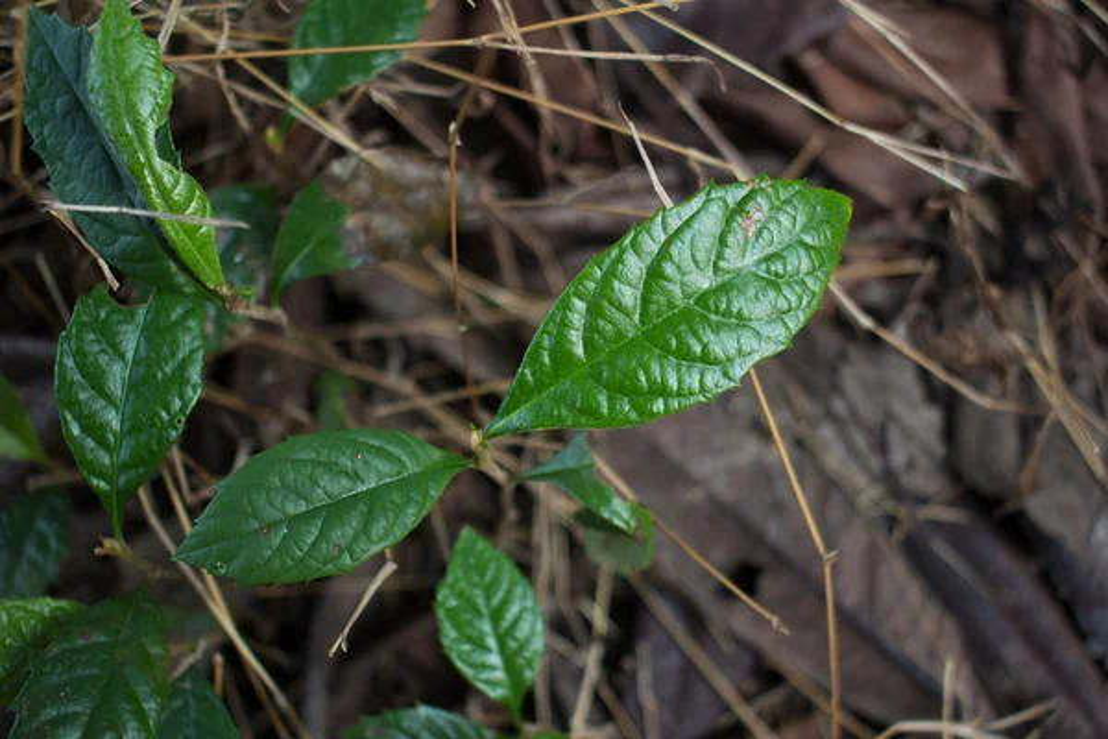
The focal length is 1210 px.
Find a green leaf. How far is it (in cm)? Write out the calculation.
Position in the image: (678, 307)
Opposite edges: (486, 433), (848, 200)
Size in pixels = √((848 − 486)² + (433 − 200)²) = 431 px
Actual size ≈ 8.0 cm
Depth = focal length × actual size ÷ size in pixels = 1210 × 8.0 ÷ 431 = 22.5 cm
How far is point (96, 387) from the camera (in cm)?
24.0
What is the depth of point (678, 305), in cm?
22.6
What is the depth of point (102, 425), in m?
0.241
